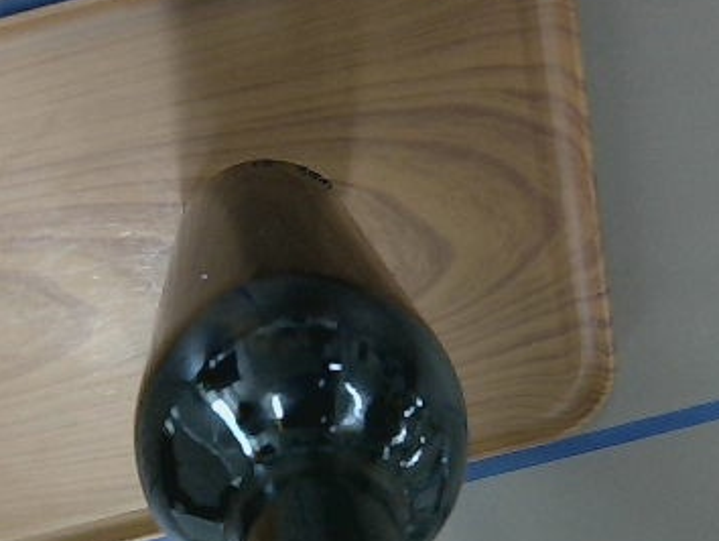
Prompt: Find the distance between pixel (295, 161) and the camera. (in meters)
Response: 0.372 meters

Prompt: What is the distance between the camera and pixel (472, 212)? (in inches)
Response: 15.4 inches

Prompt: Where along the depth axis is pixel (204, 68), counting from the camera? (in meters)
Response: 0.354 meters

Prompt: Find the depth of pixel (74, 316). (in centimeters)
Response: 37.6 centimeters

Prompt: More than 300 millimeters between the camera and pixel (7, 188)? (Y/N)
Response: Y

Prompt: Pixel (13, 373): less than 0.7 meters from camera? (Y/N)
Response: Y

